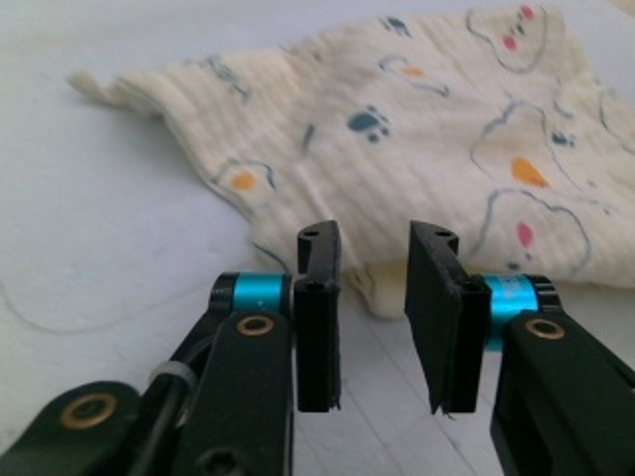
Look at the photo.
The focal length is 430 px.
Can you estimate how far the spot at (366, 356) is from the spot at (26, 381)?
[1] 11 cm
[2] 5 cm

[1]

please estimate depth for the spot at (179, 78)
[1] 18 cm
[2] 13 cm

[1]

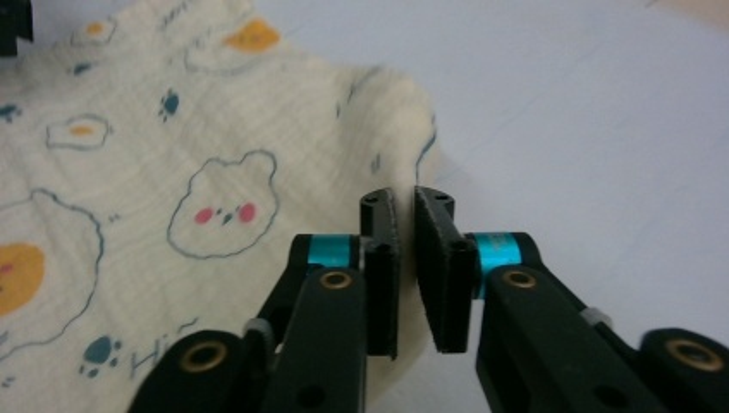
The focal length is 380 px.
Can you estimate how far the spot at (439, 202) is from the spot at (441, 123)?
[1] 18 cm
[2] 10 cm

[2]

please estimate depth for the spot at (712, 231)
[1] 14 cm
[2] 25 cm

[1]

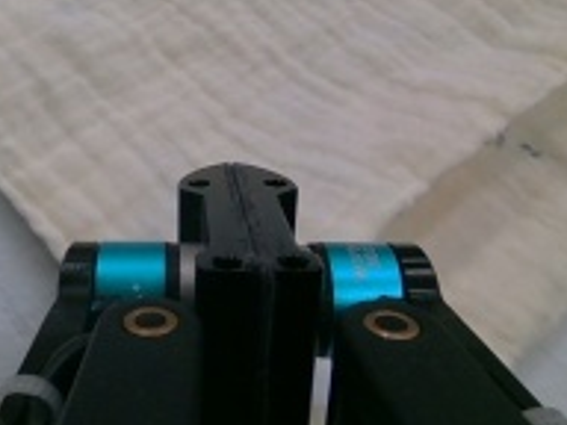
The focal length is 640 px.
Can you estimate how far the spot at (406, 57) is from the spot at (547, 382)?
[1] 2 cm
[2] 3 cm
[3] 6 cm
[4] 10 cm

[4]

please estimate depth for the spot at (42, 137)
[1] 34 cm
[2] 72 cm
[3] 16 cm

[3]

